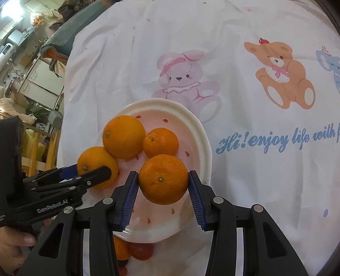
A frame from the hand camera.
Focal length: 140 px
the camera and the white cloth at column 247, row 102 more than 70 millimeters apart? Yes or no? Yes.
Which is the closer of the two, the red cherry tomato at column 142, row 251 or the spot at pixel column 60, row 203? spot at pixel column 60, row 203
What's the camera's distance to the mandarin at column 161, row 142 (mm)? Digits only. 155
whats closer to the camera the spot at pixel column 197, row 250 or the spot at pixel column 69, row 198 spot at pixel column 69, row 198
